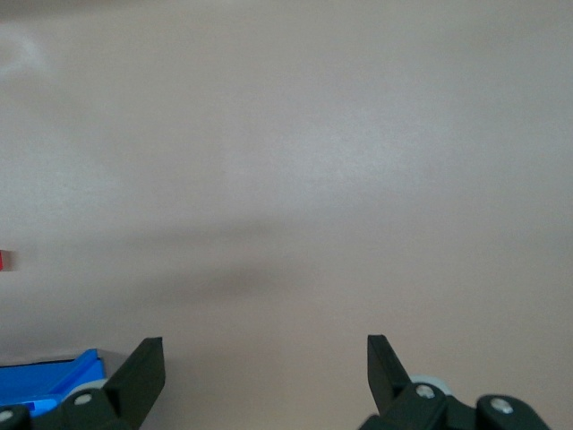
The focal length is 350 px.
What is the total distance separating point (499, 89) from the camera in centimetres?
56.2

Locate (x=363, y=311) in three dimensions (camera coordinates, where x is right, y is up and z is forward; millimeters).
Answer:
(130, -166, 605)

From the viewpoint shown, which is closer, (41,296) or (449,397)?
(449,397)

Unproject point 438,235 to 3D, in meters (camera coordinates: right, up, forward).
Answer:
(0.255, -0.032, 0.589)

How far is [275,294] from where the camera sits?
60.5 cm

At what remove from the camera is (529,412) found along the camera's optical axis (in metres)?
0.094

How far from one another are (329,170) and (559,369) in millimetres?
540

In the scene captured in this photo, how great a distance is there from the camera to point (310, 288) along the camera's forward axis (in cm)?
60.2

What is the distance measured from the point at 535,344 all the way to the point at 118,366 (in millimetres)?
747

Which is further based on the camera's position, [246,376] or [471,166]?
[246,376]

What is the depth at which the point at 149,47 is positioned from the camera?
22.22 inches

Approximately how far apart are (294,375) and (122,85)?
581 millimetres

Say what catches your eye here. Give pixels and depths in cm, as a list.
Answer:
- blue bin (45,381): 54.3 cm
- red cube (0,262): 60.6 cm

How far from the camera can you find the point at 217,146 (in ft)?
1.902

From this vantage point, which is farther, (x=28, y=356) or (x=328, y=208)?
(x=28, y=356)

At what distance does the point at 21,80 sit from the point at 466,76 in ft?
2.421

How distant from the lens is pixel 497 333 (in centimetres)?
60.5

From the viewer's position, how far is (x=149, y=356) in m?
0.134
